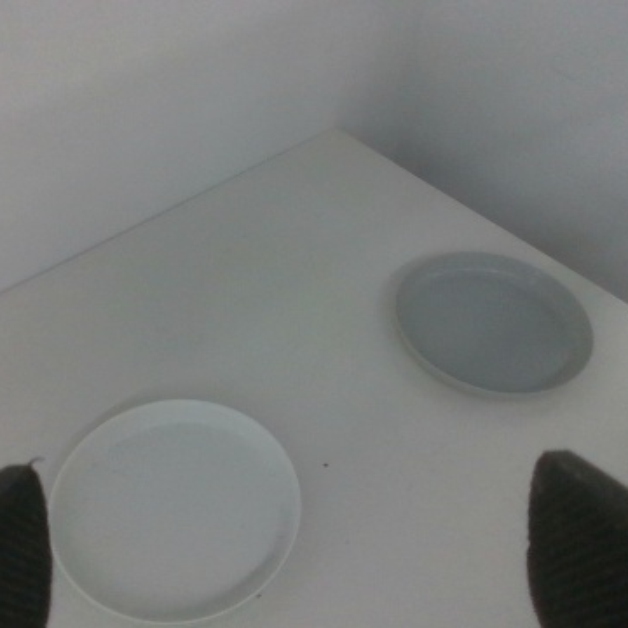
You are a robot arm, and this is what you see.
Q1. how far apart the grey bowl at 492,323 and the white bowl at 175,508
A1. Somewhere around 349 millimetres.

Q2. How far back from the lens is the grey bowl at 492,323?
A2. The depth is 753 millimetres.

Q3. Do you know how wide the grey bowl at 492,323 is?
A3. Just about 183 millimetres.

